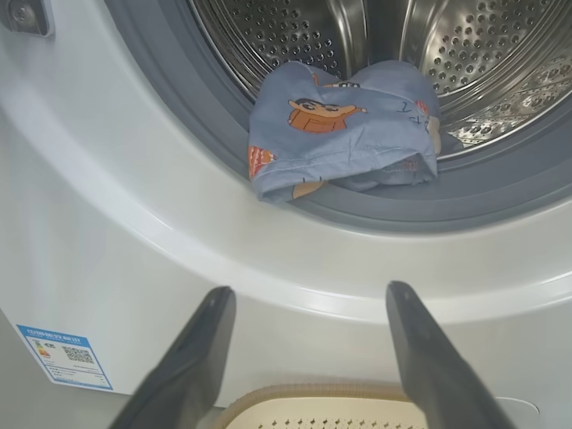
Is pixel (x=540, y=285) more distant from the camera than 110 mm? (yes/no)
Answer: Yes.
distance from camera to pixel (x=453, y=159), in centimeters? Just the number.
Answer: 25.3
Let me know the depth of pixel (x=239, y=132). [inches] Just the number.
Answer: 9.1
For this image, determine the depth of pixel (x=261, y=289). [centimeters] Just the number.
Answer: 28.9
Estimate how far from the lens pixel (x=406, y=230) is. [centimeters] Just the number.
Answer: 25.6
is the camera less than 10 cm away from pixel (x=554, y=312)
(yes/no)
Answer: No.
